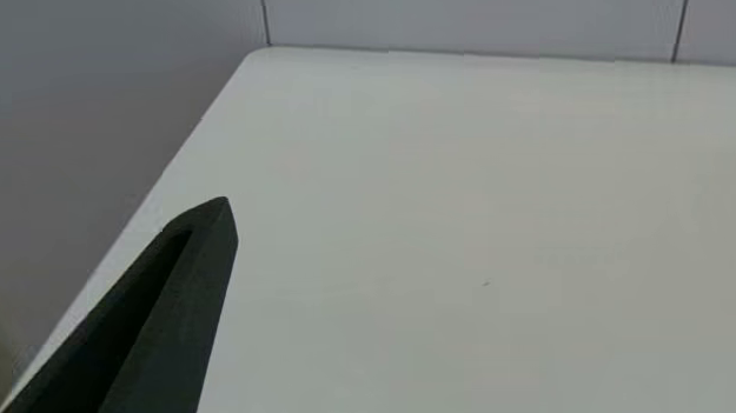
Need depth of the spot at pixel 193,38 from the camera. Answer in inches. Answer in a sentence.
Relative to the camera, the spot at pixel 193,38 sits at a depth of 29.5 inches.

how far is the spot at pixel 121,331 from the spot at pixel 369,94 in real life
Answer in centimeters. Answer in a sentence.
The segment joining the spot at pixel 369,94 and the spot at pixel 121,331 has a length of 56.7 centimeters.

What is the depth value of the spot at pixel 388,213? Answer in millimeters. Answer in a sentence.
From the viewpoint of this photo, the spot at pixel 388,213 is 507 millimeters away.

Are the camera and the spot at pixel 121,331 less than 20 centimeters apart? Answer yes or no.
Yes

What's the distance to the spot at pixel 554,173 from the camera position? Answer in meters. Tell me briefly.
The spot at pixel 554,173 sits 0.543 meters from the camera.

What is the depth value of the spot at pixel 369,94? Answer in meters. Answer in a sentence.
The spot at pixel 369,94 has a depth from the camera of 0.650 meters.

